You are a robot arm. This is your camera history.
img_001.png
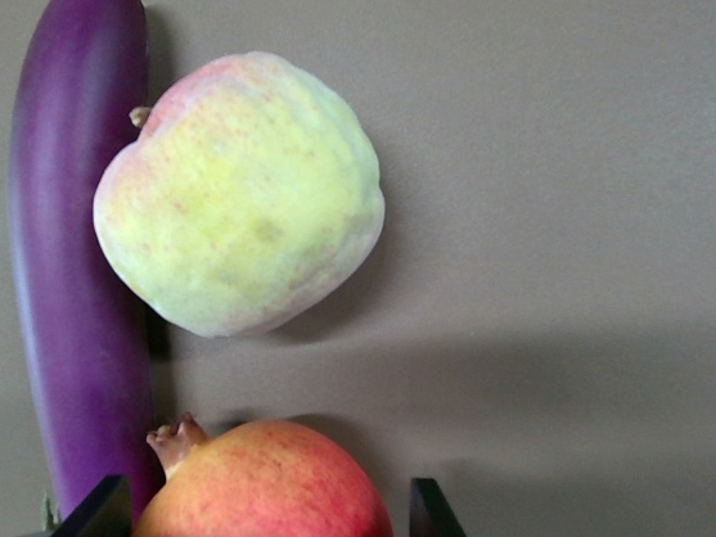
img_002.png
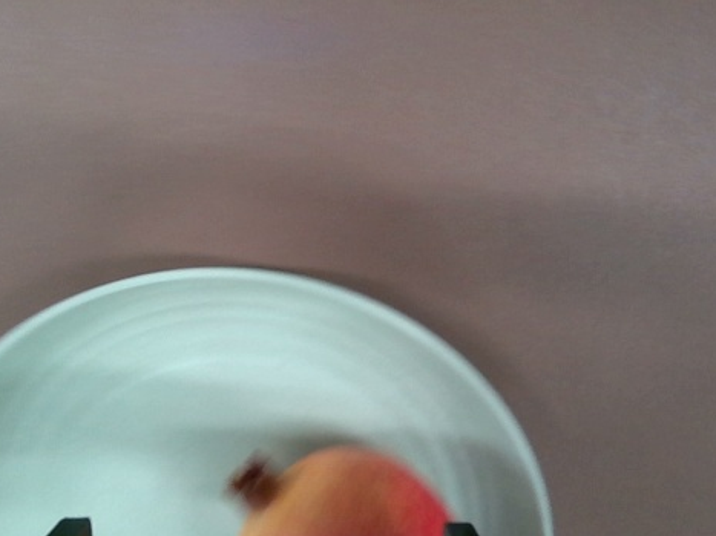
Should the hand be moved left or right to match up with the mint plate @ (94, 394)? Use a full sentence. To center on the mint plate @ (94, 394), the arm must translate left.
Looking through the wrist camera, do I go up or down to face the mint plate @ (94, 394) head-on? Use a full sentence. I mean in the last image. To face the mint plate @ (94, 394) head-on, the arm should shift in its camera frame up.
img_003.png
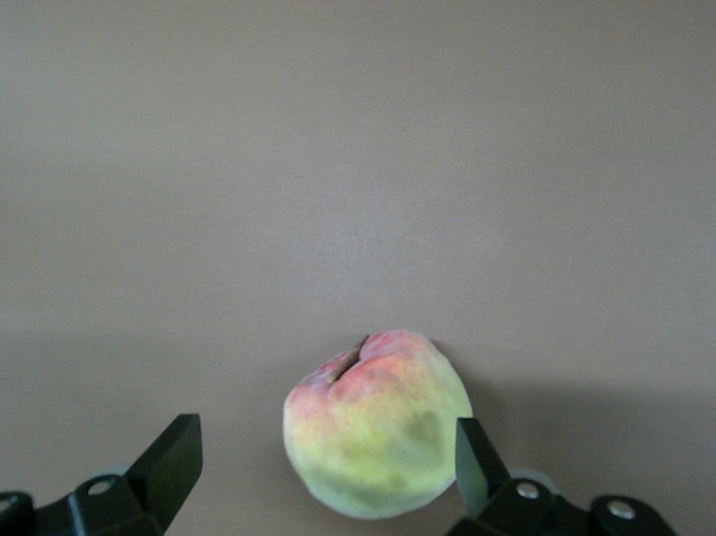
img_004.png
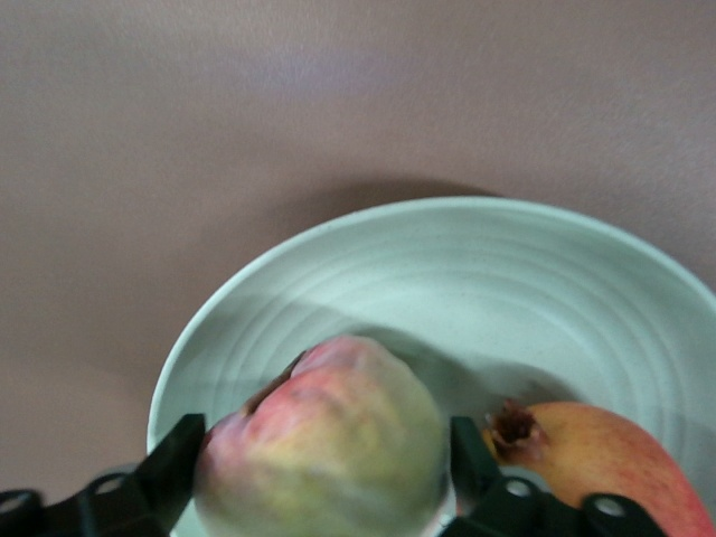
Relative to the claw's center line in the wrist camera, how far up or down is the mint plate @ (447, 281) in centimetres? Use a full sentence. Looking through the wrist camera, the vertical separation between the gripper's forward line and the mint plate @ (447, 281) is 6 centimeters up.
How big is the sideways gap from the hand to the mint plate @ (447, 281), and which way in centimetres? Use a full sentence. Seen from the wrist camera, the mint plate @ (447, 281) is offset from the fingertips by 4 centimeters to the right.
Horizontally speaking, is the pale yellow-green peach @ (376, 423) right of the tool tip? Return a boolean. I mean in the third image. true
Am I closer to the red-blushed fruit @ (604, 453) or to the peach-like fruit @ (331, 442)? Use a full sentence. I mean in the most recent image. Between the red-blushed fruit @ (604, 453) and the peach-like fruit @ (331, 442), the closer to the fingers is the peach-like fruit.
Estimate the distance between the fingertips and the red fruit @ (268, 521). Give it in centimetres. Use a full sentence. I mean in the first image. The gap from the gripper tips to the red fruit @ (268, 521) is around 5 centimeters.
